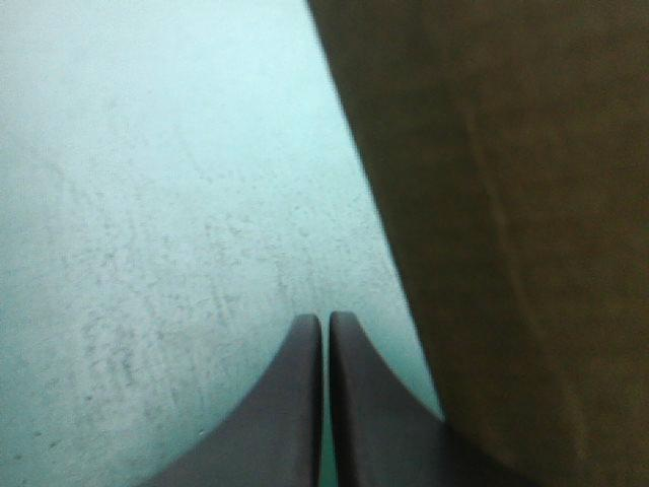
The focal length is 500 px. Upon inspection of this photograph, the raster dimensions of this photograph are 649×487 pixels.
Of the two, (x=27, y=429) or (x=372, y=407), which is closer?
(x=372, y=407)

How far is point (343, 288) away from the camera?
403 millimetres

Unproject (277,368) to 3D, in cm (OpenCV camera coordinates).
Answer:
(-0.8, 2.8, 9.2)

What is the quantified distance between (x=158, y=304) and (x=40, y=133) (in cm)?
15.8

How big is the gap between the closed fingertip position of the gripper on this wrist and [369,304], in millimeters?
289

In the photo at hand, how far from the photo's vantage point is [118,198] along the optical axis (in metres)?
0.369

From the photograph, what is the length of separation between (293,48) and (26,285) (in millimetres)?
349

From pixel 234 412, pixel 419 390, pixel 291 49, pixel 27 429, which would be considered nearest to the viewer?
pixel 234 412

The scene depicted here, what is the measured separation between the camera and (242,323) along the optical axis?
355mm

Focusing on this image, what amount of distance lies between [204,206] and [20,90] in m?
0.162

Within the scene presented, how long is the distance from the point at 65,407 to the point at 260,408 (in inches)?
10.36

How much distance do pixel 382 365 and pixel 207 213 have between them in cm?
31.9

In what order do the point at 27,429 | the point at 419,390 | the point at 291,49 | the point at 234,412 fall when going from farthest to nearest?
1. the point at 291,49
2. the point at 419,390
3. the point at 27,429
4. the point at 234,412

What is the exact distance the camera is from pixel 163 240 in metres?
0.365

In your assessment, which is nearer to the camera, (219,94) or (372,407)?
(372,407)

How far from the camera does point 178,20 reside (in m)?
0.488

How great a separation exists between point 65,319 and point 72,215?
0.075 metres

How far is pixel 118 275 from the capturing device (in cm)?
34.0

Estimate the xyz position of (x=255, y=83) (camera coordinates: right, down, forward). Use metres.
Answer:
(-0.063, -0.130, 0.485)

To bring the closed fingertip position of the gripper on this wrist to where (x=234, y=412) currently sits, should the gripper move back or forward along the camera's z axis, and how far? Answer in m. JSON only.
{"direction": "back", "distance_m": 0.044}

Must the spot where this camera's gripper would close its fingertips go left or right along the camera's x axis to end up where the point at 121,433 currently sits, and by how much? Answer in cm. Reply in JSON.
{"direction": "left", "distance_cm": 11.7}

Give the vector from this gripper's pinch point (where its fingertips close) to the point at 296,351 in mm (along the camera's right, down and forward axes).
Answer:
(-6, -5, -22)

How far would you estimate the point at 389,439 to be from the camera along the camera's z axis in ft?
0.225

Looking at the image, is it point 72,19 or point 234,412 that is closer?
point 234,412

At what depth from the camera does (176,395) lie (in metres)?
0.315

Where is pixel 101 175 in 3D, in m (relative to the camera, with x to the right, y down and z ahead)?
(-0.161, -0.032, 0.373)

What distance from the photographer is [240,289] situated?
1.208 ft
